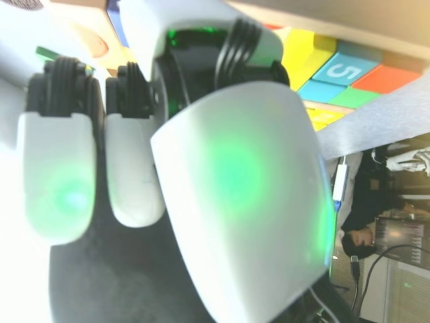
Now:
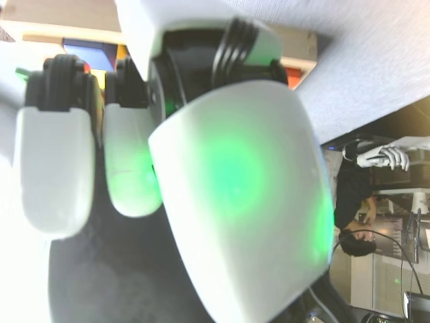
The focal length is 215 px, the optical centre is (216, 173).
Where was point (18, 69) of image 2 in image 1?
[39, 49]
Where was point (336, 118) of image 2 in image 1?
[406, 121]
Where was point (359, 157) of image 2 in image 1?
[390, 160]
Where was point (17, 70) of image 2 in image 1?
[37, 51]
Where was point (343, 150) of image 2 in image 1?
[373, 152]
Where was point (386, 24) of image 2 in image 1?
out of view
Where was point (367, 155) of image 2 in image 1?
[400, 159]
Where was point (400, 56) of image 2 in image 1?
out of view
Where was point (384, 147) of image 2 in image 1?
[420, 151]
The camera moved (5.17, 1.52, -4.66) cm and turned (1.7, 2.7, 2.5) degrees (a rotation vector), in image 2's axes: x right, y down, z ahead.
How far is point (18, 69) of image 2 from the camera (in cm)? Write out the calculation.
In image 1: (39, 49)
Lens distortion: too large to triangulate
Estimated depth ~ 23.6 cm
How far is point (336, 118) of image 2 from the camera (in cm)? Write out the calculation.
In image 1: (406, 121)
Lens distortion: too large to triangulate
Estimated depth ~ 34.8 cm
